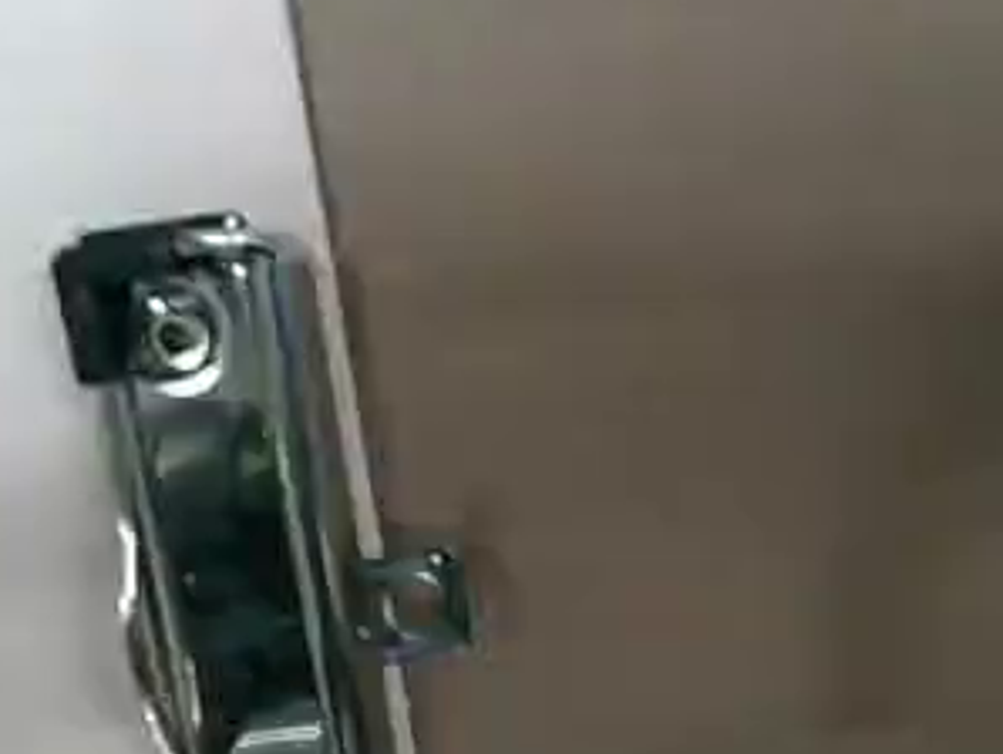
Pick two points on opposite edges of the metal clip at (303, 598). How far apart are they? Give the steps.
Physical size ≈ 4.0 cm
Edge pixels: (126, 634), (459, 567)
Apparent size = √((459 − 126)² + (634 − 567)²) = 340 px
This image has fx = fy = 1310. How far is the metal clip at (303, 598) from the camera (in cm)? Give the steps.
Depth = focal length × physical size / apparent size = 1310 × 4.0 / 340 = 15.4 cm
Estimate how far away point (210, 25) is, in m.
0.14
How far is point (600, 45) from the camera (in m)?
0.14
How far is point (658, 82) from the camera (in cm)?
14.4
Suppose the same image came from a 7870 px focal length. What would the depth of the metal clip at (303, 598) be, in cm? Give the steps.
Depth = focal length × physical size / apparent size = 7870 × 4.0 / 340 = 92.6 cm
